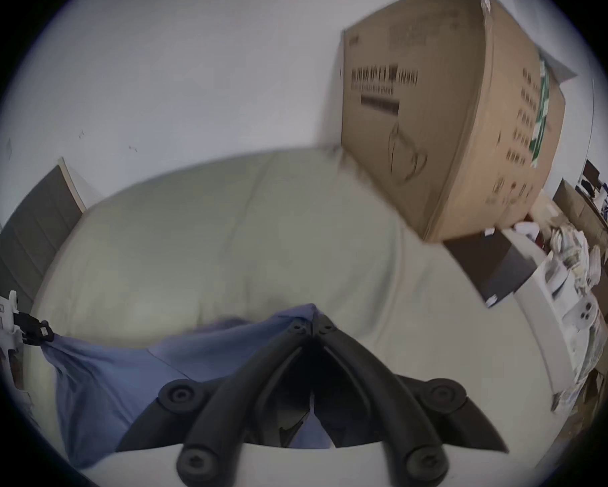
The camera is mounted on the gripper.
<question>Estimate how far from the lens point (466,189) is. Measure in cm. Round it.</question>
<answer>Around 23cm.</answer>
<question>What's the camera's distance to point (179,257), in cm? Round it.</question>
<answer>I'd estimate 31cm.</answer>
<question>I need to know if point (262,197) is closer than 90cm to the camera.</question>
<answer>yes</answer>
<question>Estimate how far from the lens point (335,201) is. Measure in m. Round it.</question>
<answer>Estimated at 0.41m.</answer>
